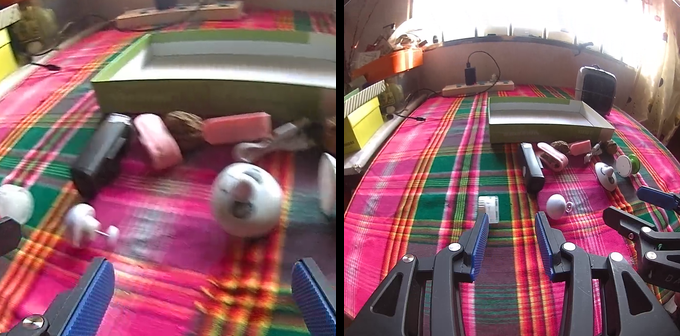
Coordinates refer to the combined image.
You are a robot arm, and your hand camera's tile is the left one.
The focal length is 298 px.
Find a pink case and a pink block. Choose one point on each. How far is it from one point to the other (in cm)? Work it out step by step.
Pink case: at (156, 141), depth: about 19.7 cm
Pink block: at (236, 127), depth: about 20.0 cm
Difference across the image: about 5.5 cm
Depth difference = 20.0 - 19.7 = 0.3 cm
Total distance = sqrt(difference across the image^2 + depth difference^2) = sqrt(5.5^2 + 0.3^2) = 5.5 cm
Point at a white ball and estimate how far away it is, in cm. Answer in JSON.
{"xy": [14, 204], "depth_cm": 17.5}
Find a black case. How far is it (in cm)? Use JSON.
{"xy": [101, 156], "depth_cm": 19.0}
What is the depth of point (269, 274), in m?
0.143
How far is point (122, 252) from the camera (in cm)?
16.2
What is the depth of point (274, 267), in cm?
14.5
